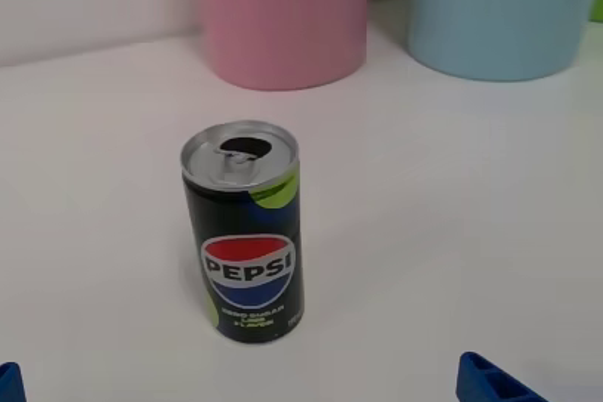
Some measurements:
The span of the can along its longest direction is 0.112m.
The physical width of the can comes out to 0.049m.
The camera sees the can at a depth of 0.250m.
